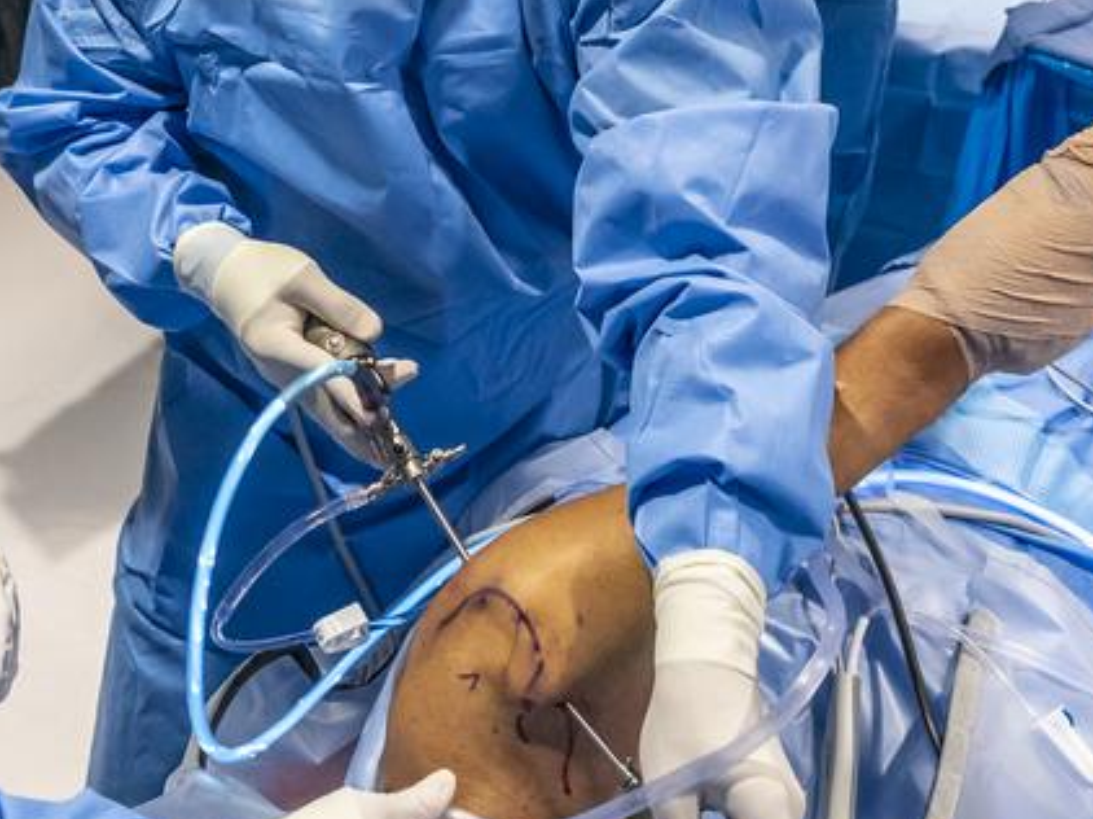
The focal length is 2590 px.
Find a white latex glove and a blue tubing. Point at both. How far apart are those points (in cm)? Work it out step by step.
White latex glove: at (713, 719), depth ≈ 142.7 cm
Blue tubing: at (211, 568), depth ≈ 169.2 cm
Gap in the image plane ≈ 30.7 cm
Depth gap = 169.2 - 142.7 = 26.5 cm
Straight-line distance = √(gap in the image plane² + depth gap²) = √(30.7² + 26.5²) = 40.6 cm
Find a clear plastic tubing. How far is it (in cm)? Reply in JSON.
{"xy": [742, 742], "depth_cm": 141.0}
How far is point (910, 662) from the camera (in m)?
1.610
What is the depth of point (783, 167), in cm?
160.7
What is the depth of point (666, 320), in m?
1.529
